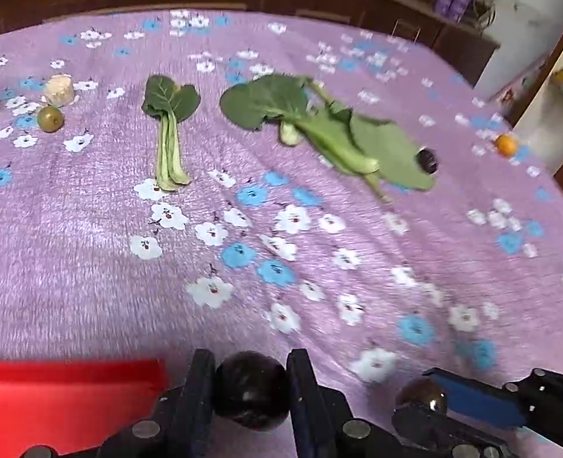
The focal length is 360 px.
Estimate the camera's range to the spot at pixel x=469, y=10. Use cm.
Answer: Approx. 124.0 centimeters
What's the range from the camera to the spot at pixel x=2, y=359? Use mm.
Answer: Approx. 150 millimeters
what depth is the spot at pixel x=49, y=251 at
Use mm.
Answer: Approx. 198 millimeters
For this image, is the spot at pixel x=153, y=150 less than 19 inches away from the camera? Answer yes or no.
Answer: Yes
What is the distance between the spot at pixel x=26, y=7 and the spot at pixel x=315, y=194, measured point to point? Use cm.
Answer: Approx. 112.4 centimeters
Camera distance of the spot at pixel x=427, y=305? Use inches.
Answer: Approx. 9.6 inches
